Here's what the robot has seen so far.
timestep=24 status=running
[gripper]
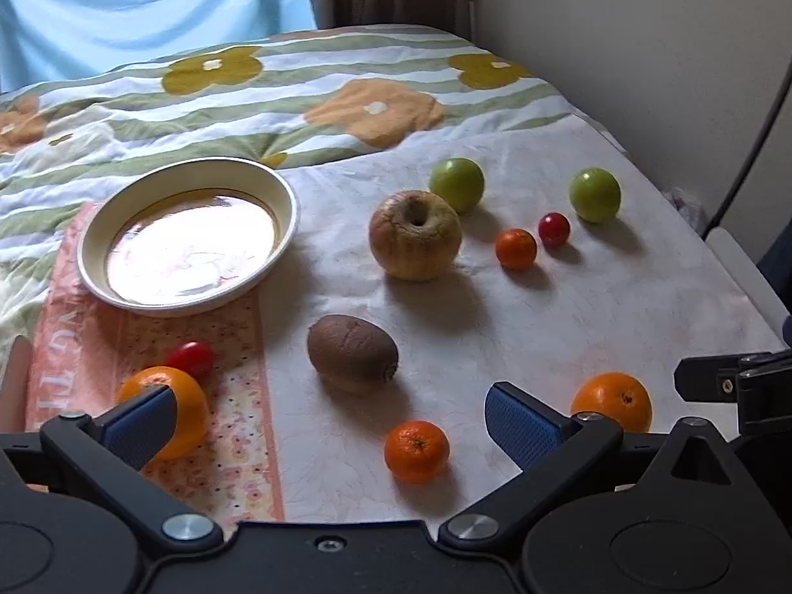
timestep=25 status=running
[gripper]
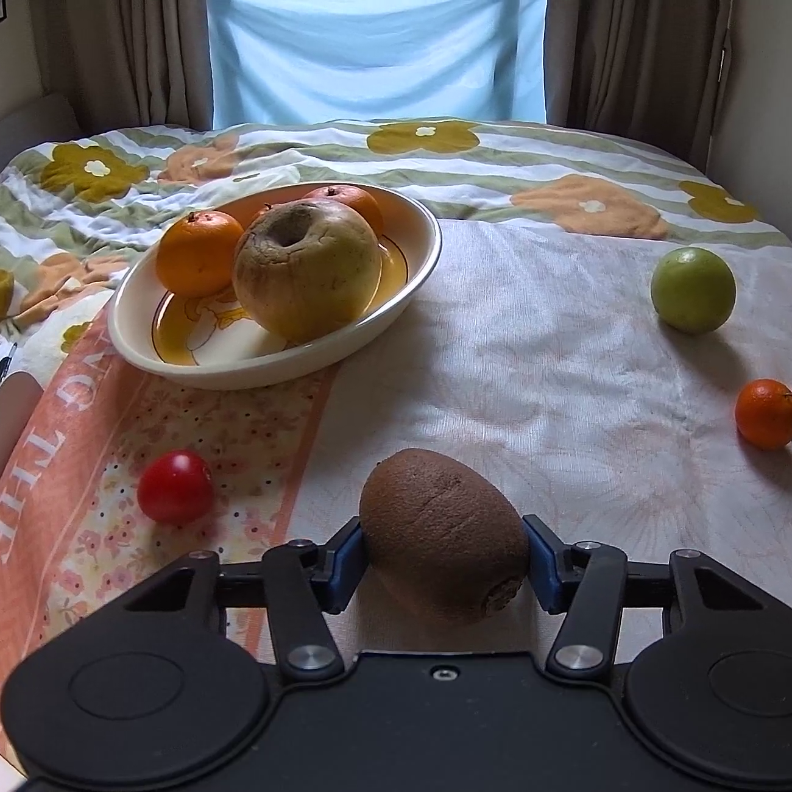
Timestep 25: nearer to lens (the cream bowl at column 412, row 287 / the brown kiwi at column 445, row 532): the brown kiwi
